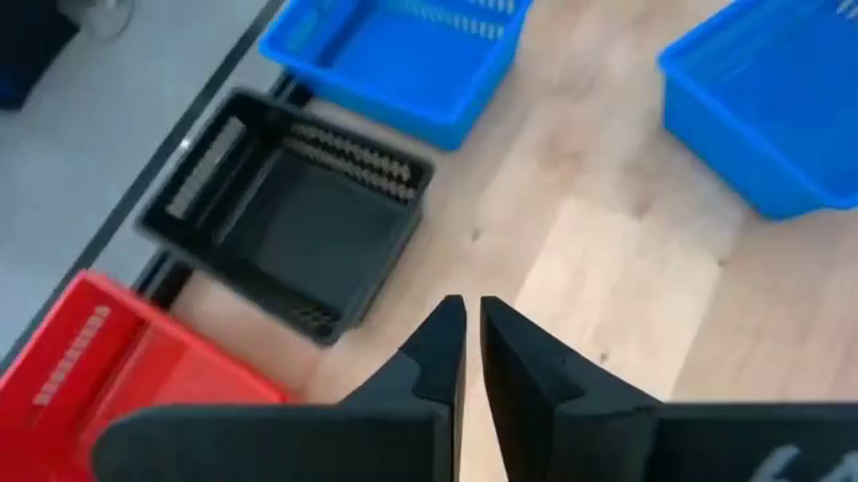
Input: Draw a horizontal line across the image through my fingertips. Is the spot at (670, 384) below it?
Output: Yes.
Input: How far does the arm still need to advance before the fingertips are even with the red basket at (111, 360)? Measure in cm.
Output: Looks like 13.2 centimetres.
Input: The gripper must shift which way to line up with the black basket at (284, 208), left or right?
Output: Confirmed: left.
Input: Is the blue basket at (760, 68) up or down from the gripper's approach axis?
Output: In the gripper's frame, the vertical direction toward the blue basket at (760, 68) is up.
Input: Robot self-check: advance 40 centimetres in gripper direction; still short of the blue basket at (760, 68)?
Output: No
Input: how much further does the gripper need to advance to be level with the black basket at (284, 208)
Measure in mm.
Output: Close to 191 millimetres.
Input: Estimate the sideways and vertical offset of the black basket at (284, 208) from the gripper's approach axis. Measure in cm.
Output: The sideways and vertical offset from the gripper's axis to the black basket at (284, 208) is 11.2 centimetres left and 2.2 centimetres down.
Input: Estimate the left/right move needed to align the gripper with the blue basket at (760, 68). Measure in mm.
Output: Roughly 195 millimetres right for the blue basket at (760, 68).
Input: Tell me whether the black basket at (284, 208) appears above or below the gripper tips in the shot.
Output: In the shot, the black basket at (284, 208) is above the gripper tips.
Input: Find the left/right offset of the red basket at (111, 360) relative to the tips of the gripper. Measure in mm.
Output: 212 millimetres left, more or less.
